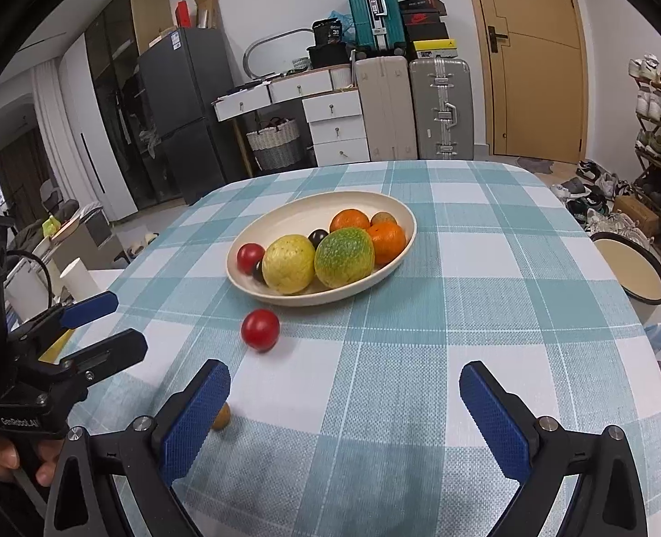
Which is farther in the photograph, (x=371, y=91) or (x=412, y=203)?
(x=371, y=91)

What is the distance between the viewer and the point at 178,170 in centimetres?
197.3

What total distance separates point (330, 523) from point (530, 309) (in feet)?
0.672

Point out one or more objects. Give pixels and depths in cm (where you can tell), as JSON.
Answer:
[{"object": "small brown fruit", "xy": [221, 416]}, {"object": "cream plate", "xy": [286, 216], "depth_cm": 35.3}, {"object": "loose red tomato", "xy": [260, 330], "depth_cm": 19.5}]

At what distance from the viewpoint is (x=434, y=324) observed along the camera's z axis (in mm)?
194

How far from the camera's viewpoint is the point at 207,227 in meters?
0.438

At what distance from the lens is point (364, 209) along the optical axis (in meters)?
0.334

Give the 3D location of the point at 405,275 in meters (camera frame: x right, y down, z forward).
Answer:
(0.066, 0.006, 0.243)

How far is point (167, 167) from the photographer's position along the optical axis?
2.072 meters

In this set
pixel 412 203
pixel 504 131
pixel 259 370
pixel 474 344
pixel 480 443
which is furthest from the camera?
pixel 504 131

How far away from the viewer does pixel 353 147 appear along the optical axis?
162.7cm

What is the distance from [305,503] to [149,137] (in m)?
2.716

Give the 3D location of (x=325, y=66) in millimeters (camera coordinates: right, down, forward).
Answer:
(-49, -1225, 1371)

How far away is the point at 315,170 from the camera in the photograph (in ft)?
1.774

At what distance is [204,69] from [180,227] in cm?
183.2

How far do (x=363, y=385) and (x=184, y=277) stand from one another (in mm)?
272

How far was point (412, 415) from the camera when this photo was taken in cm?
14.3

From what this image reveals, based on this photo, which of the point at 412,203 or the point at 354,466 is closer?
the point at 354,466
